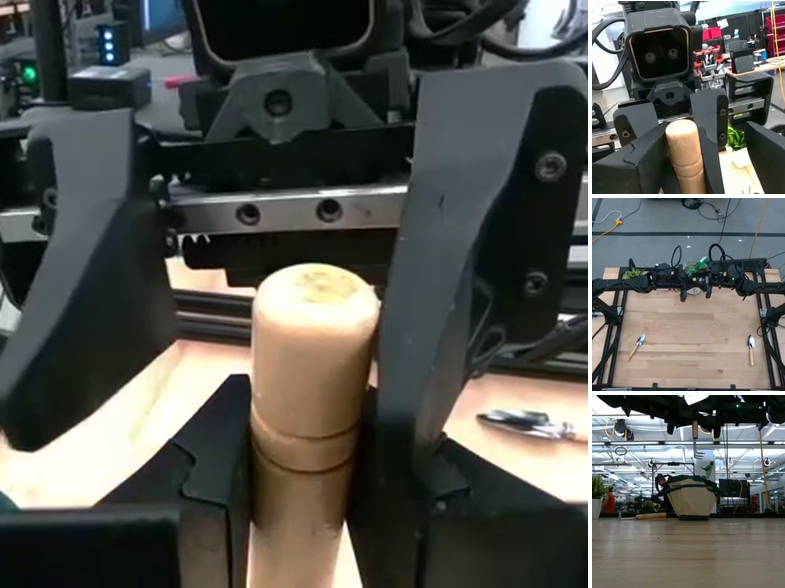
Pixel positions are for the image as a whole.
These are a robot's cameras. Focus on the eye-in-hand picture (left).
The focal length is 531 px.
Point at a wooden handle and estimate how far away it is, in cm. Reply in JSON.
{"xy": [312, 353], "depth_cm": 7.2}
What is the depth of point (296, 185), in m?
0.129
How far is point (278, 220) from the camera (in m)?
0.130
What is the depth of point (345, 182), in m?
0.127
